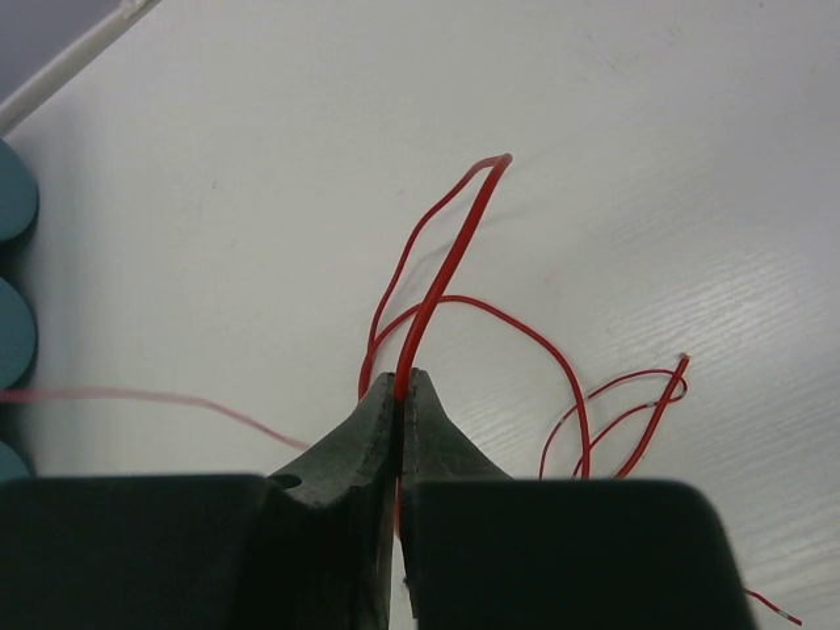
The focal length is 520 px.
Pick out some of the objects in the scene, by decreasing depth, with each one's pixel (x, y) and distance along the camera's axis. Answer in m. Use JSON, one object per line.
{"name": "teal round object", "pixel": [19, 189], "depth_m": 0.406}
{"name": "teal round object", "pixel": [17, 324], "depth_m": 0.374}
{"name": "teal round object", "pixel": [12, 467], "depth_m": 0.344}

